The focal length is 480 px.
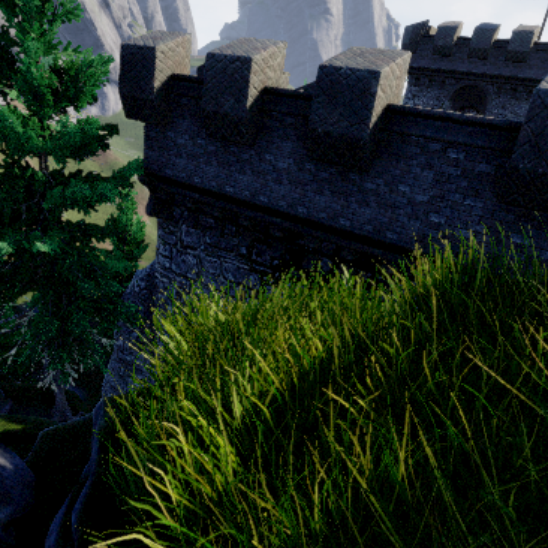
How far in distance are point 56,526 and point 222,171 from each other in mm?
10201

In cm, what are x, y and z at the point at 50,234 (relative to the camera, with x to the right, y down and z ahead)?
(-521, -90, 1121)

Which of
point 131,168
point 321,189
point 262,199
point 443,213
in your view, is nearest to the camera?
point 443,213

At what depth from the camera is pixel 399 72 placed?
31.9 feet

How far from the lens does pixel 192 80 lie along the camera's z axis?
12.4 m

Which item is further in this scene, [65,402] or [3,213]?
[65,402]

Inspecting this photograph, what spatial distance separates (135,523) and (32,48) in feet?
35.2

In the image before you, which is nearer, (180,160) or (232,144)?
(232,144)

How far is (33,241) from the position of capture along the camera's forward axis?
1108cm

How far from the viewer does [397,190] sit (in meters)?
9.81

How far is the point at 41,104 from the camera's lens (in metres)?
11.2

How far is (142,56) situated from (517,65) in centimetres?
2997

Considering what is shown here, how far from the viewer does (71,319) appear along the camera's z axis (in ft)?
38.1

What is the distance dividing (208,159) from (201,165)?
1.01 ft

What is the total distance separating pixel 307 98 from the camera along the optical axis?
10.6 meters

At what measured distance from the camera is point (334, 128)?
32.2ft

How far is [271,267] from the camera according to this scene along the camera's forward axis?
41.2 feet

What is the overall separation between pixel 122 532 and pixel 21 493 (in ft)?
7.81

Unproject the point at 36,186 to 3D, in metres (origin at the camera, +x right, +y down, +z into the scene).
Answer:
(-5.87, -2.13, 12.02)

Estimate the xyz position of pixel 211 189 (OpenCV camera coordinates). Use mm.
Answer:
(-1612, -2139, 12542)

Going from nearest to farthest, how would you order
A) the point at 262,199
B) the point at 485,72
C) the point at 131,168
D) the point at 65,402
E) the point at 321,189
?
the point at 321,189 < the point at 262,199 < the point at 131,168 < the point at 65,402 < the point at 485,72

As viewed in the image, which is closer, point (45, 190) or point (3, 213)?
point (3, 213)

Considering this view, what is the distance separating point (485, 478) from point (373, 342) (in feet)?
3.81
